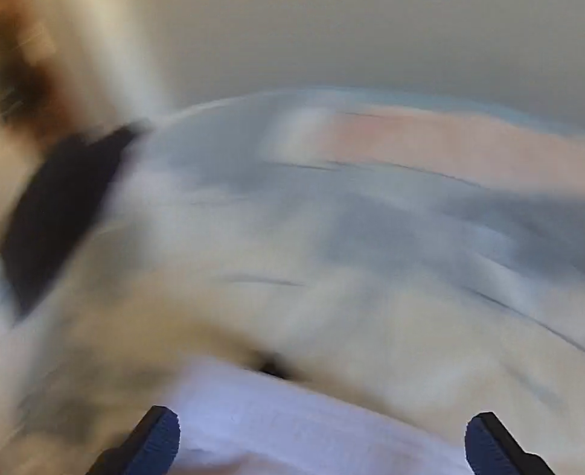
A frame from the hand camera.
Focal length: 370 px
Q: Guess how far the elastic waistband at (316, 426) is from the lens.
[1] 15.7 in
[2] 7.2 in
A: 2
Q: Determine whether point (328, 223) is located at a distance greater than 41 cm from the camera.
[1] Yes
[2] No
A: 2
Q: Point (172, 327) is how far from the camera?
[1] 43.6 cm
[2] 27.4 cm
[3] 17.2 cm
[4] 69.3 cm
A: 2
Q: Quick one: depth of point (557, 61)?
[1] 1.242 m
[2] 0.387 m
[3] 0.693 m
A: 2
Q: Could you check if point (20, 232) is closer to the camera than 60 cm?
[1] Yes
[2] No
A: 1
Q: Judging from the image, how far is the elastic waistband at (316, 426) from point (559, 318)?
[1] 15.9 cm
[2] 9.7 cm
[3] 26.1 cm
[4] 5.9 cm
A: 1
